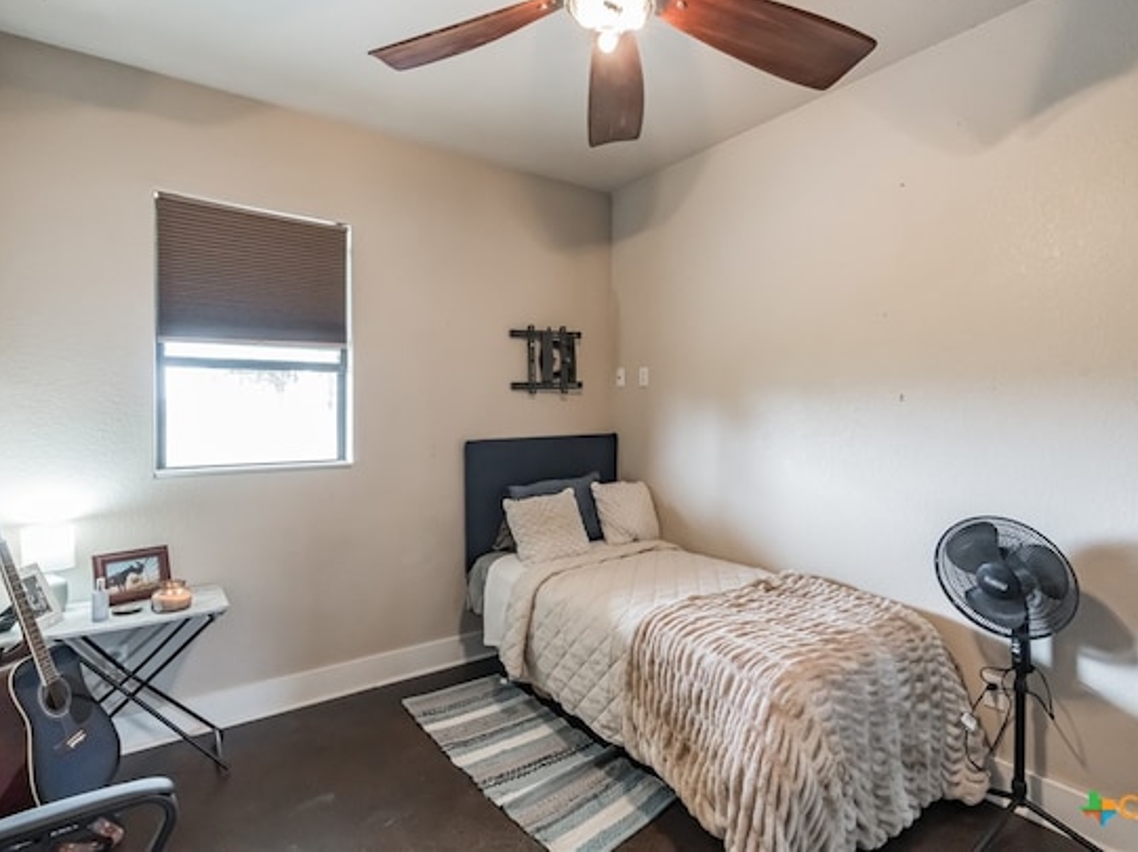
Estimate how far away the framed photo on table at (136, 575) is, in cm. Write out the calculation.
Edge pixels: (93, 578), (170, 567)
True size ≈ 31.8 cm
Size in the image = √((170 - 93)² + (578 - 567)²) = 78 px
Focal length ≈ 600 px
Distance = focal length × true size / size in the image = 600 × 31.8 / 78 = 244.6 cm
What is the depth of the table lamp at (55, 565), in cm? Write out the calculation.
Edge pixels: (60, 521), (60, 610)
True size ≈ 33.2 cm
Size in the image = 610 - 521 = 89 px
Distance = focal length × true size / size in the image = 600 × 33.2 / 89 = 223.8 cm
